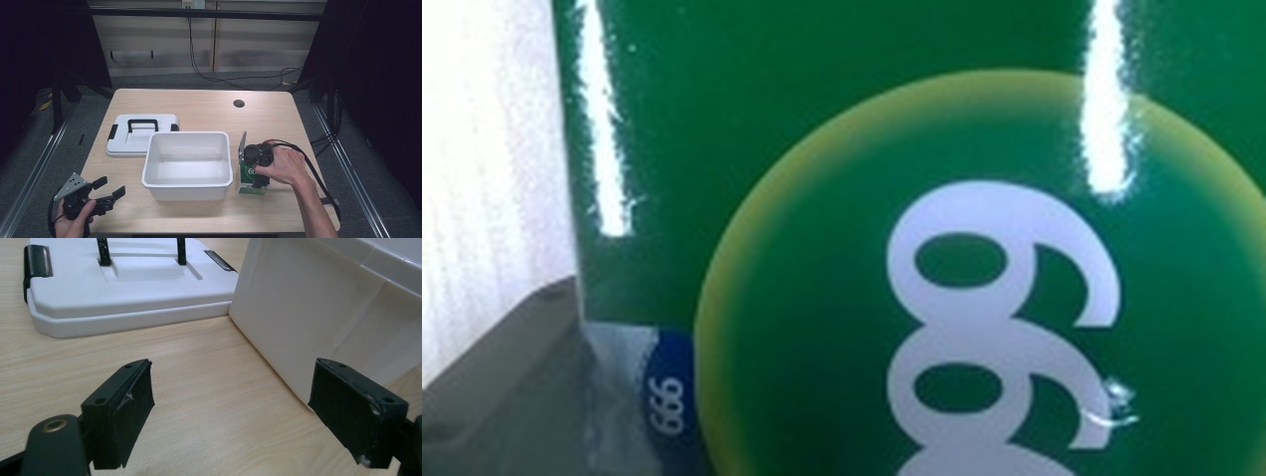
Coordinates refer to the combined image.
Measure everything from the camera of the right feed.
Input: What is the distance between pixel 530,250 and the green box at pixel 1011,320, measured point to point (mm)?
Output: 112 millimetres.
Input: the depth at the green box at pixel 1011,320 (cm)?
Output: 7.4 centimetres.
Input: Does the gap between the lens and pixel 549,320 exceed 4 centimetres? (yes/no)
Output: Yes.
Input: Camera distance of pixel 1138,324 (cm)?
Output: 7.3 centimetres.
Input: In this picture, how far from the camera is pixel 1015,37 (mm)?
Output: 68 millimetres.
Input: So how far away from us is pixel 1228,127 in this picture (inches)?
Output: 2.7 inches.
